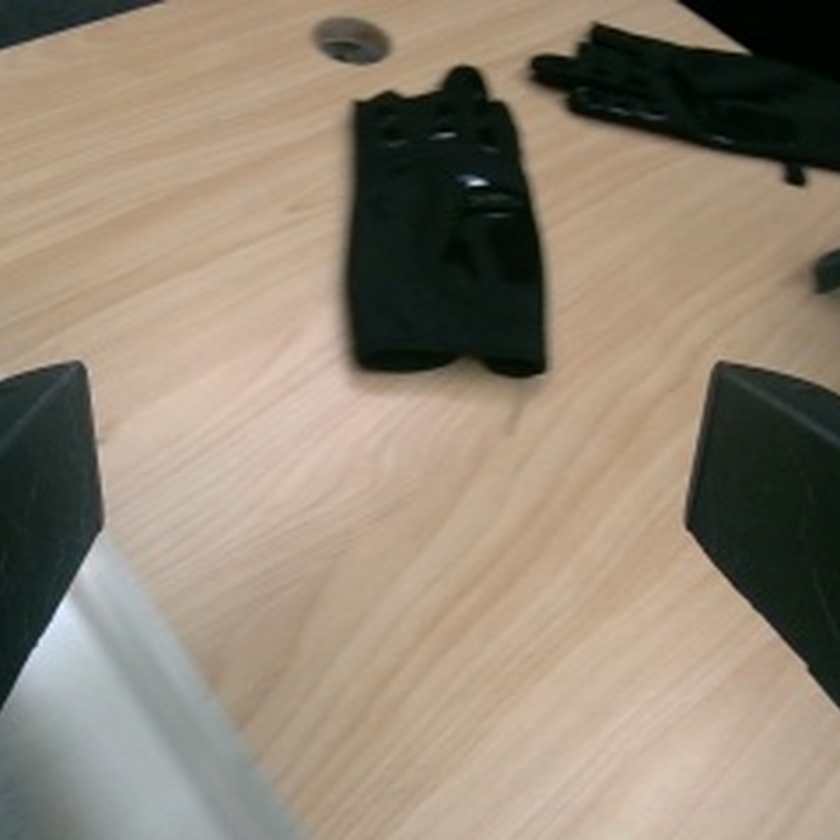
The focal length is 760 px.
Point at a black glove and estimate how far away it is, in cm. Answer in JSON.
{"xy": [446, 253], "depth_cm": 36.6}
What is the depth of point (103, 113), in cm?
40.8
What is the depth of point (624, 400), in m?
0.359
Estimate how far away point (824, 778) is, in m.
0.278
